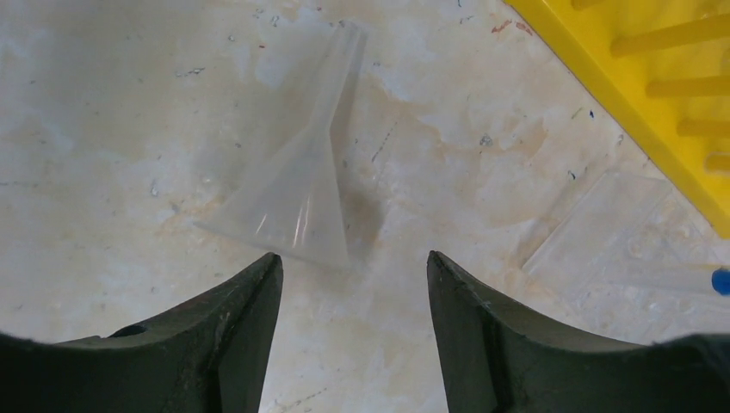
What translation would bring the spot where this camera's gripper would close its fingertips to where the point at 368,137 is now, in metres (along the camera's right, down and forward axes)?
(0.005, -0.054, 0.026)

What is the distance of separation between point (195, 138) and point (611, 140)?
0.216 metres

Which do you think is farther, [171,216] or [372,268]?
[372,268]

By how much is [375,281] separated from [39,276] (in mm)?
149

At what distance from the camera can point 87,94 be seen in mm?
145

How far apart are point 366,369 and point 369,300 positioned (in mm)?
42

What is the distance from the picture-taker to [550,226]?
211mm

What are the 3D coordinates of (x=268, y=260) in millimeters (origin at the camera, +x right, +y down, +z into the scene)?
(-34, 18, 132)

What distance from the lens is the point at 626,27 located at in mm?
176

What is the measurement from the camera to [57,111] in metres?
0.144

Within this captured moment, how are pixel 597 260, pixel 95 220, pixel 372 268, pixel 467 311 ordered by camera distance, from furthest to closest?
pixel 597 260 > pixel 372 268 > pixel 95 220 > pixel 467 311

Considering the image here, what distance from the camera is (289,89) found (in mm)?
162

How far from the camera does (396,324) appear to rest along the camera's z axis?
202 mm

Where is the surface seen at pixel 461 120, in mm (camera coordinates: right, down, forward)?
(48, -44, 184)

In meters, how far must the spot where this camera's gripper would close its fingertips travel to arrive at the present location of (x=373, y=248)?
0.040

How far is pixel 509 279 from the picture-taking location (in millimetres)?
213

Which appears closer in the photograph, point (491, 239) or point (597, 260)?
point (491, 239)

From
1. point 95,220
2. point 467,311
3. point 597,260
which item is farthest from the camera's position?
point 597,260

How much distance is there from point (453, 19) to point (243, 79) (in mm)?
99

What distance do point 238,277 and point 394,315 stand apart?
110mm

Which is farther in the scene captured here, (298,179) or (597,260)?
(597,260)

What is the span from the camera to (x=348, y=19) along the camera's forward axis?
0.526 feet

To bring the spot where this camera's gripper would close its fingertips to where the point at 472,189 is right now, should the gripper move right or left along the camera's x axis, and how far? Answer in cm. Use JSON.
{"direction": "right", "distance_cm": 6.0}

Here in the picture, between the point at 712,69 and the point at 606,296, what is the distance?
138 mm

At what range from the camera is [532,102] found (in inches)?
7.48

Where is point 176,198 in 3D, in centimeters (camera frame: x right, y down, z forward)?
(-8.2, -0.5, 16.1)

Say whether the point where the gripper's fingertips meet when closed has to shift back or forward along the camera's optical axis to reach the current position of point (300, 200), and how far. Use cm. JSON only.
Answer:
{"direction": "forward", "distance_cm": 2.5}
